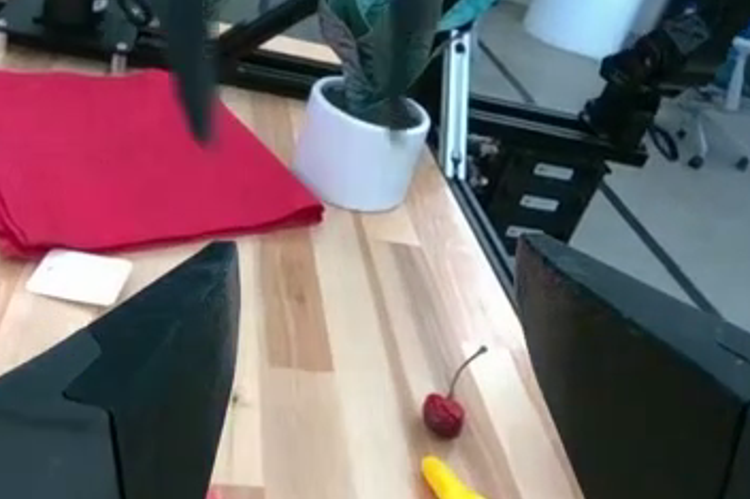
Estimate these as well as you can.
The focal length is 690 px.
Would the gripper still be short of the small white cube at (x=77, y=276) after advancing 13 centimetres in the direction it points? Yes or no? yes
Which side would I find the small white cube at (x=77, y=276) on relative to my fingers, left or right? left
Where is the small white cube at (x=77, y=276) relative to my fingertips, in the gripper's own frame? left by 14.3 centimetres, down by 14.6 centimetres, forward by 24.5 centimetres
